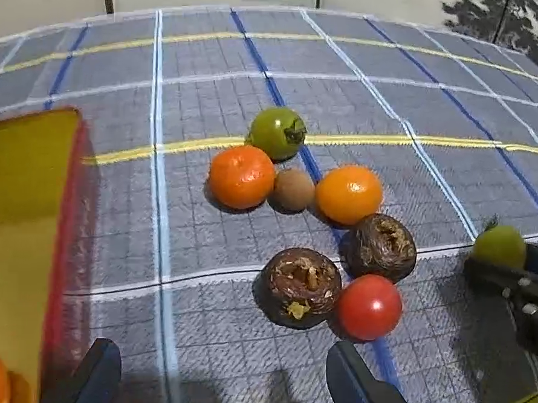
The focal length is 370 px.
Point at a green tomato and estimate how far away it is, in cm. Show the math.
Pixel: (279, 131)
Opposite edges: (255, 117), (300, 147)
Size in the image = √((300 - 255)² + (147 - 117)²) = 54 px
Real size ≈ 3.5 cm
Depth = focal length · real size / size in the image = 370 · 3.5 / 54 = 24.0 cm
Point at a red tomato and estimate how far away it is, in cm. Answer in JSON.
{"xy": [370, 303], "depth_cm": 15.6}
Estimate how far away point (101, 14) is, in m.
0.729
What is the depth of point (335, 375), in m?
0.103
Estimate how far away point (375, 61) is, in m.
0.365
